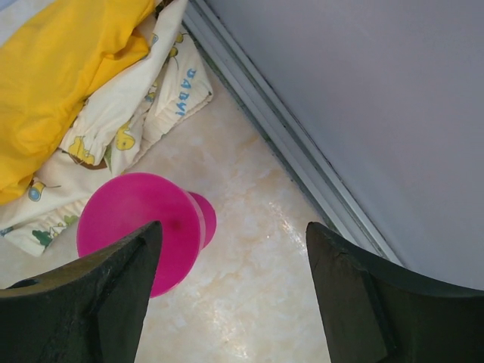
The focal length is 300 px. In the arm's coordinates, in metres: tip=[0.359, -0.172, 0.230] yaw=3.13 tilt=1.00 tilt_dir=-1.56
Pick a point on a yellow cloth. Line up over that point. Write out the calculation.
Yellow cloth: pixel (78, 43)
Where the gripper would land: (240, 222)
Gap right in the picture: about -0.171 m
Gap up in the picture: about 0.186 m
Picture right, in the arm's axes = (cos(yaw), sin(yaw)) = (cos(3.13), sin(3.13)) = (-1.000, 0.012)
Picture up, in the arm's axes = (-sin(yaw), cos(yaw)) = (-0.012, -1.000)
Move = gap right * picture right + gap up * picture up = -0.171 * (-1.000, 0.012) + 0.186 * (-0.012, -1.000) = (0.169, -0.188) m
Target = tip + move = (0.359, -0.172) + (0.169, -0.188) = (0.528, -0.360) m
Distance to move = sqrt(0.169^2 + (-0.188)^2) = 0.253 m
Lined up before moving (within 0.02 m)? 0.253 >= 0.02, so no
